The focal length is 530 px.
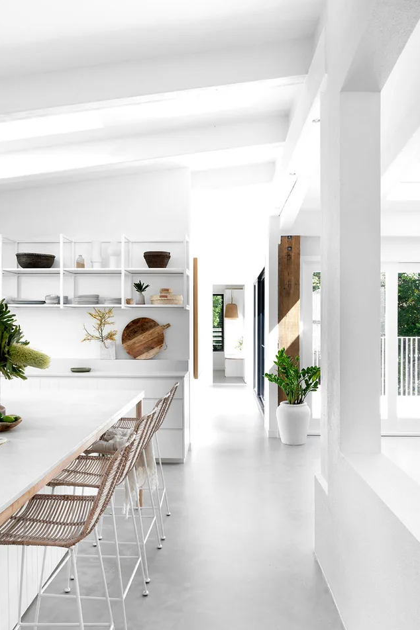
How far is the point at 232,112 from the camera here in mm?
4162

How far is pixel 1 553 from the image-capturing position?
218 cm

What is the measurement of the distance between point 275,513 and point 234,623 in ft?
4.54

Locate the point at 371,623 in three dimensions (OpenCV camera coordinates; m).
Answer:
(0.59, 1.13, 1.91)

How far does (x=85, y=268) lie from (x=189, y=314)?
116 centimetres

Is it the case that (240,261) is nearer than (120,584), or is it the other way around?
(120,584)

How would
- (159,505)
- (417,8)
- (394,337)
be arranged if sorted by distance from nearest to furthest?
(417,8) < (159,505) < (394,337)

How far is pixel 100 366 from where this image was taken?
535cm

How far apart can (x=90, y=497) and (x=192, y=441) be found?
3654 millimetres

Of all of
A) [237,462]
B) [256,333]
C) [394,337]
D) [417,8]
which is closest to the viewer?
[417,8]

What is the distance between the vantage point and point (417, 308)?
6.28m

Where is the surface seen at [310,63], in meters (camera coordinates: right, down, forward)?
(0.60, -1.51, 3.16)

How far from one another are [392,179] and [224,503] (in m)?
3.14

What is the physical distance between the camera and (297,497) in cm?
398

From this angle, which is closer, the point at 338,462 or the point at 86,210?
the point at 338,462

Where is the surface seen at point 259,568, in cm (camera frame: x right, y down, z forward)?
(27, 138, 286)

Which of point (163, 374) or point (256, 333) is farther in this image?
point (256, 333)

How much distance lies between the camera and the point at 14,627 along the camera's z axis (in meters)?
2.26

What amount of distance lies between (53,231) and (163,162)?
4.54ft

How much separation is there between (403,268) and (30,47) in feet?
15.3

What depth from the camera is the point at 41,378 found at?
505 cm

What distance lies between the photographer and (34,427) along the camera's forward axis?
2631mm

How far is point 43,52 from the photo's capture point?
2998mm
